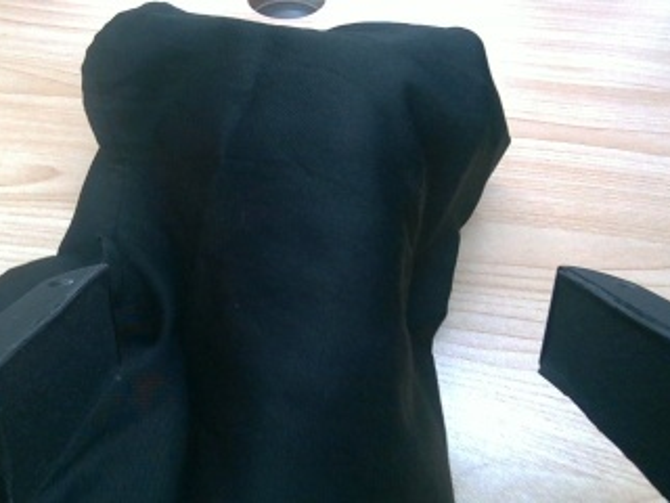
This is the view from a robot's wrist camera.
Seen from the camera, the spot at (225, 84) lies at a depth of 12.9 cm.
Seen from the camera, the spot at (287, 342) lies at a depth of 10.0 cm.
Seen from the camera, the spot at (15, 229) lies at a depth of 18.3 cm.
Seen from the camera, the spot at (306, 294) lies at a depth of 10.2 cm.
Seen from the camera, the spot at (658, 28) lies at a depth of 29.0 cm.
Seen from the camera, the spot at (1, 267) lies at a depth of 17.3 cm.
